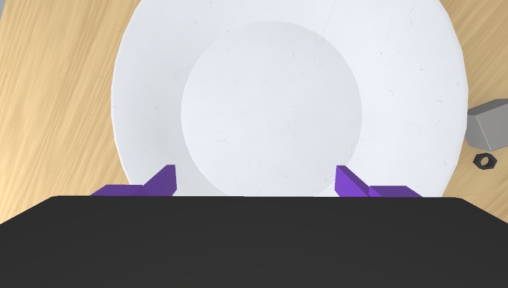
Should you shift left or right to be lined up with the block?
right

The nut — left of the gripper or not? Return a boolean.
false

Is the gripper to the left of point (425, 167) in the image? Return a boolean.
true

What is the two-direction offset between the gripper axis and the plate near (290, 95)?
26 mm right, then 43 mm up

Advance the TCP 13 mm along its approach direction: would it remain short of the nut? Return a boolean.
true

